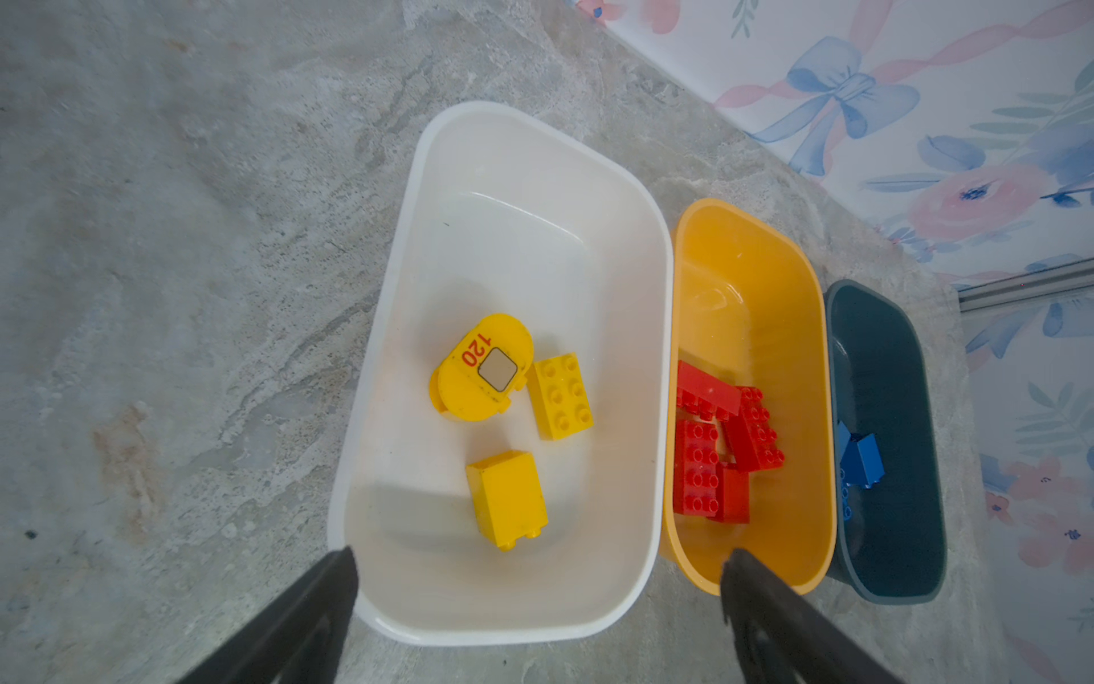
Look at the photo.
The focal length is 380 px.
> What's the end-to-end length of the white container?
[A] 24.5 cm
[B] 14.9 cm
A
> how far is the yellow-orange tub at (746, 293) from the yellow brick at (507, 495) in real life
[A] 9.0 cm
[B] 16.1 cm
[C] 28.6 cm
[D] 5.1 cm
C
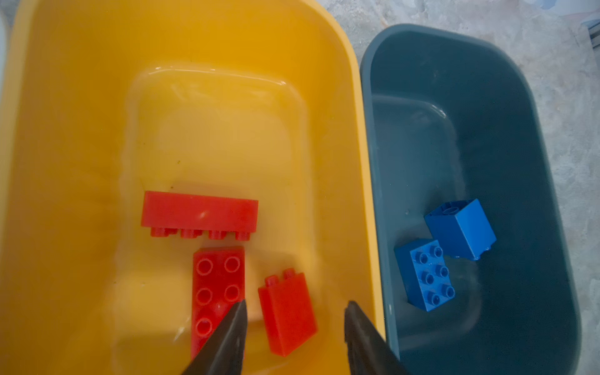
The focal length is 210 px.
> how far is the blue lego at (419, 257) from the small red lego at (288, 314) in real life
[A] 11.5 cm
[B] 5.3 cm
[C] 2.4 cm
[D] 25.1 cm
A
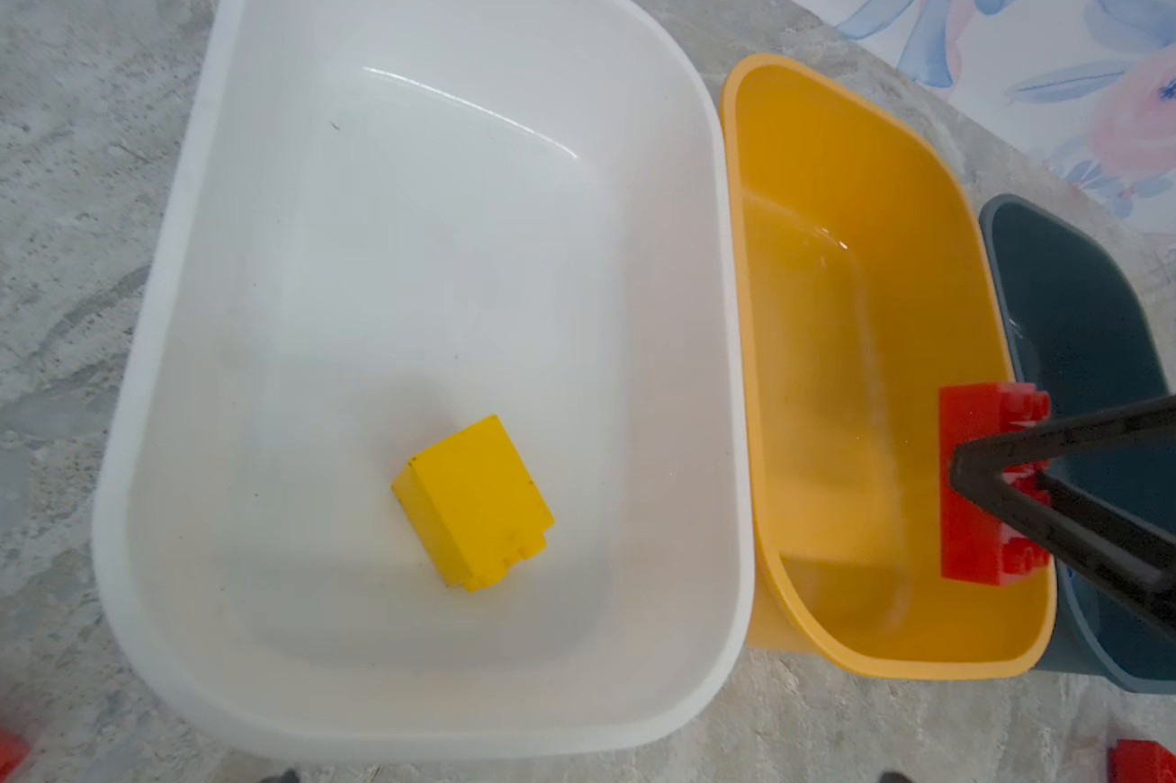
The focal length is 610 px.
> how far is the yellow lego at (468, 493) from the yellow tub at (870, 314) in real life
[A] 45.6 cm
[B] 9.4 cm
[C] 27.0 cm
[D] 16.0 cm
C
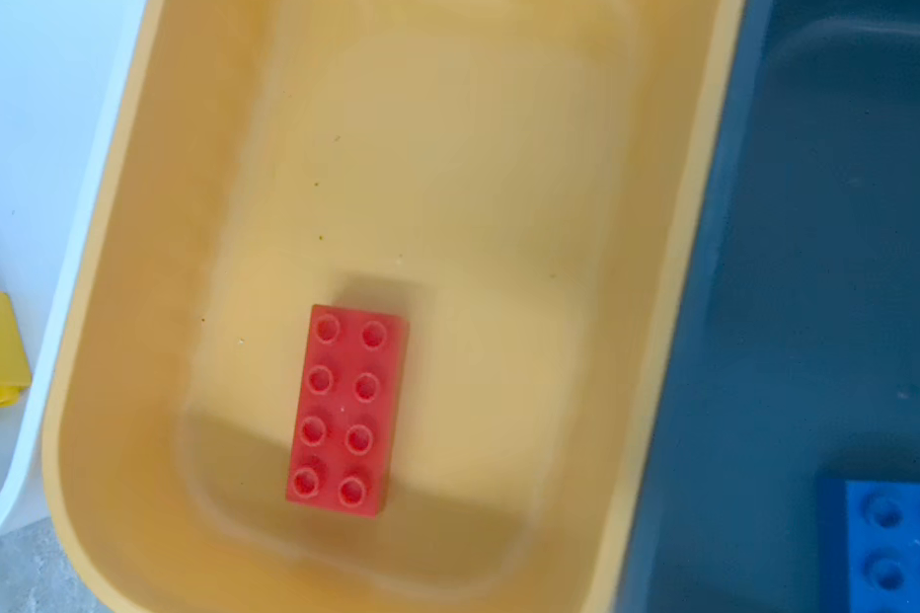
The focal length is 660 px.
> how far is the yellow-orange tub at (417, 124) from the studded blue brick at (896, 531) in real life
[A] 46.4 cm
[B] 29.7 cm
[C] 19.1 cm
C
